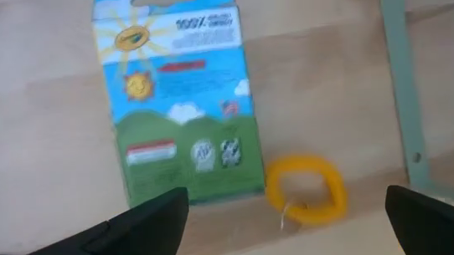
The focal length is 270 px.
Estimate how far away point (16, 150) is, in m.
0.162
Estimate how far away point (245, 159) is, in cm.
14.9
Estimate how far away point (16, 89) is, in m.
0.159
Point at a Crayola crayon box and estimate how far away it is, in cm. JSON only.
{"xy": [169, 47], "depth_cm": 13.8}
